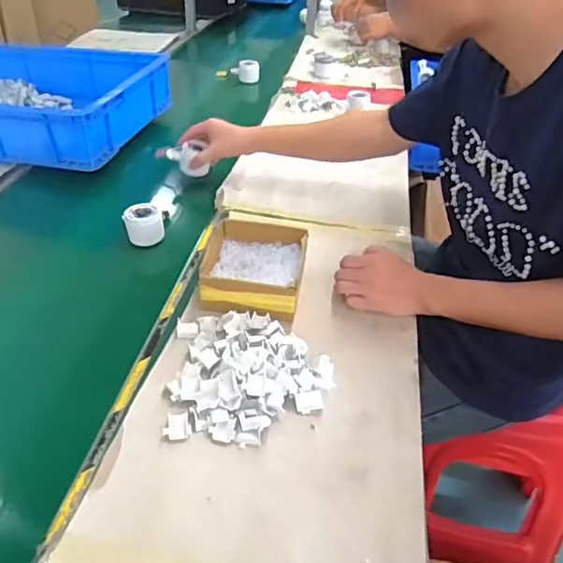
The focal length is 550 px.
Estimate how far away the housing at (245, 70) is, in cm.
166.7
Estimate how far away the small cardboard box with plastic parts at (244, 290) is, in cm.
81.3
